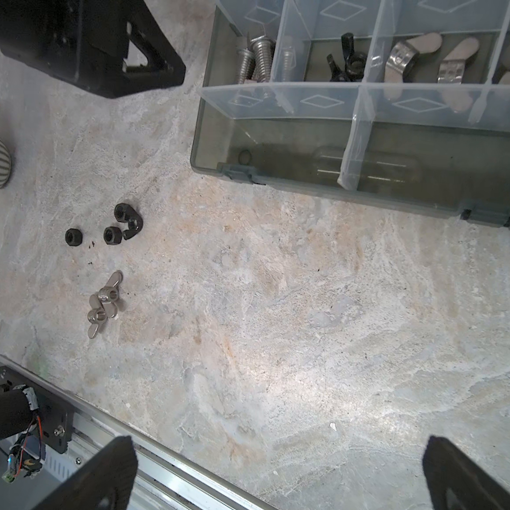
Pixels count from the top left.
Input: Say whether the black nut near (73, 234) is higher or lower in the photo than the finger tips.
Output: Higher.
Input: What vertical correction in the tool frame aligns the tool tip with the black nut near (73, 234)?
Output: 4.0 cm down.
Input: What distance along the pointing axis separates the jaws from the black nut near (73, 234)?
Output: 34.2 cm.
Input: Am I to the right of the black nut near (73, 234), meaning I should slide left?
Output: Yes.
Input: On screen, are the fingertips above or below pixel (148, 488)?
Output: Above.
